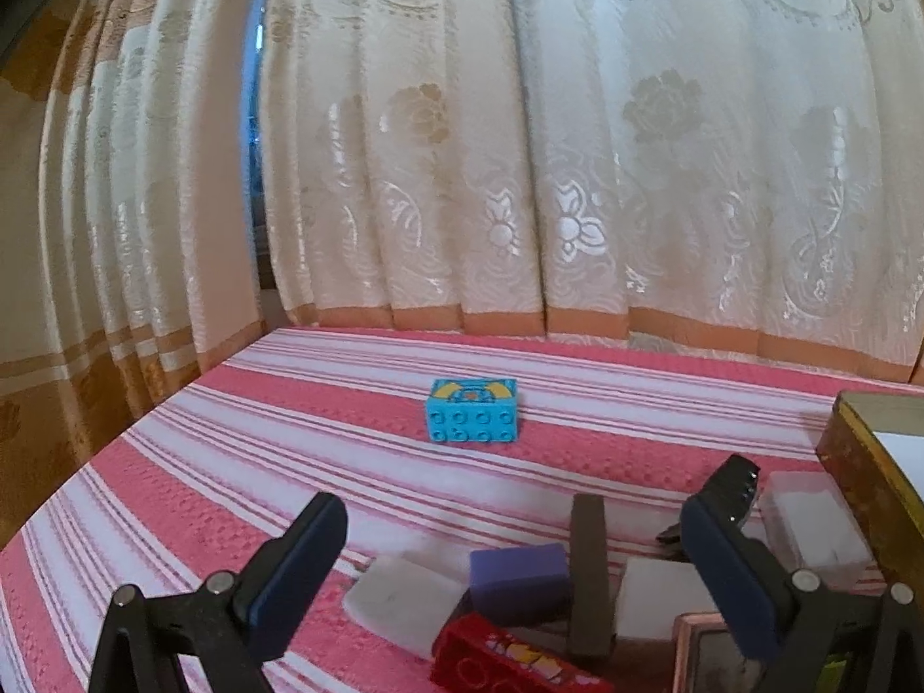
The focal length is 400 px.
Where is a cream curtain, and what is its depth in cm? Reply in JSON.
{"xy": [589, 163], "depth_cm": 32.7}
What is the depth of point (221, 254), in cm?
39.7
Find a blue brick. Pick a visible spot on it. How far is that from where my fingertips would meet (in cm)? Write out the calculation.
Where the fingertips would meet: pixel (511, 486), depth ≈ 13.1 cm
Blue brick: pixel (472, 411), depth ≈ 27.5 cm
Ahead = object depth − fingertip depth = 27.5 − 13.1 = 14.4 cm
Right of the fingertips ≈ -2.7 cm
Down from the fingertips ≈ -1.4 cm
Distance = √(ahead² + right² + down²) = √(14.4² + (-2.7)² + (-1.4)²) = 14.7 cm
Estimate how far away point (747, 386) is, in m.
0.35
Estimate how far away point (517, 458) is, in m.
0.27
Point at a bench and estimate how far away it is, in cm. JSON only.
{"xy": [196, 457], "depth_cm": 25.5}
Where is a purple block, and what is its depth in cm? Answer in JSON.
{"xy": [520, 579], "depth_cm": 14.3}
